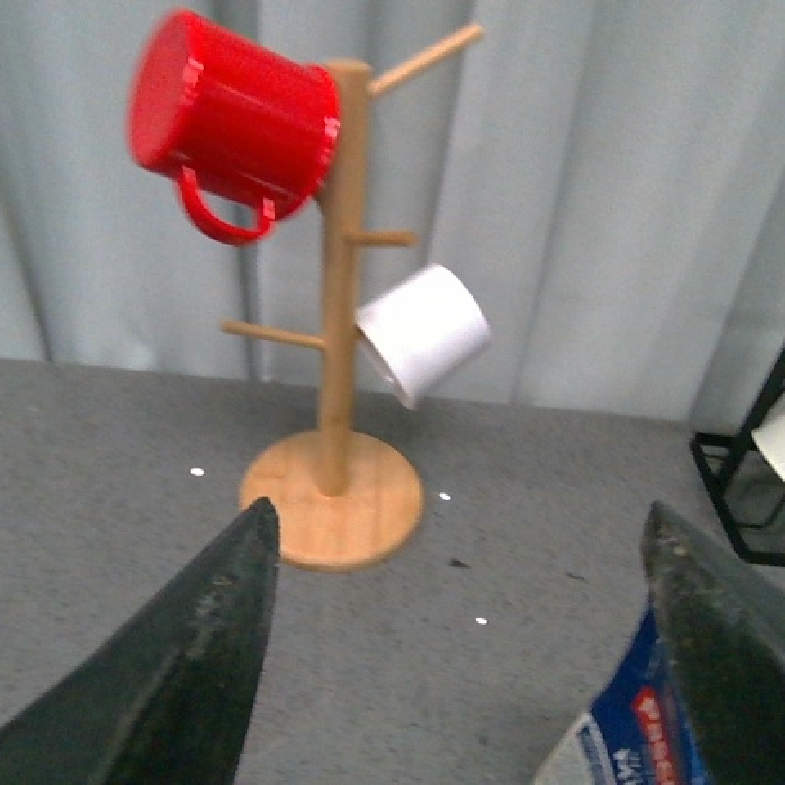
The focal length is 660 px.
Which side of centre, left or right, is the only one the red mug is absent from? right
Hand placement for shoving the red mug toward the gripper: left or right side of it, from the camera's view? left
